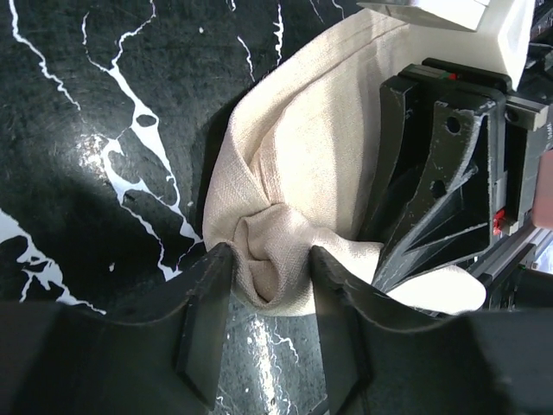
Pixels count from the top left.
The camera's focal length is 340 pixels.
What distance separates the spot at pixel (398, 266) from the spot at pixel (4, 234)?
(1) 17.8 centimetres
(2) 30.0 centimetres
1
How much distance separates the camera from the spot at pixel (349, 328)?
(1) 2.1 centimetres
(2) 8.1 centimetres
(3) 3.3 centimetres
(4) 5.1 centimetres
2
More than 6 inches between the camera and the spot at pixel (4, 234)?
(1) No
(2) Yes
1
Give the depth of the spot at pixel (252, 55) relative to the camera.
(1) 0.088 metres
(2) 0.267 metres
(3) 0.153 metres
3
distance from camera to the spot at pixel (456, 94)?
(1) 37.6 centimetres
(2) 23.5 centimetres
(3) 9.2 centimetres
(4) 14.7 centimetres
4
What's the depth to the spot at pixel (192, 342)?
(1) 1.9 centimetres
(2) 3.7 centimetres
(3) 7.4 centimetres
3
